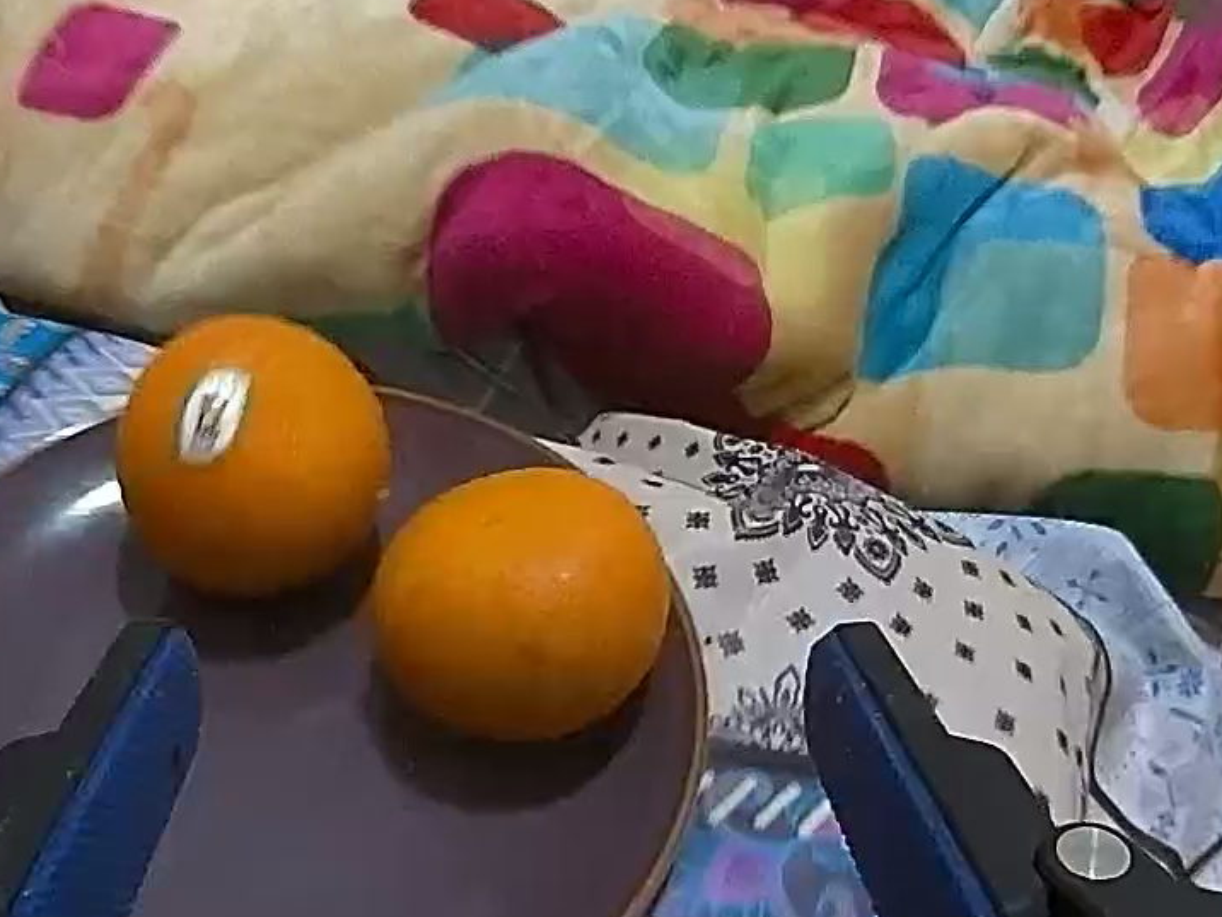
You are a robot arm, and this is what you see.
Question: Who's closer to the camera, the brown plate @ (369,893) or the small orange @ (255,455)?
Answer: the brown plate

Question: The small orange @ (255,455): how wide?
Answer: 66mm

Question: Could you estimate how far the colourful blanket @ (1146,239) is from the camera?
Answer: 472mm

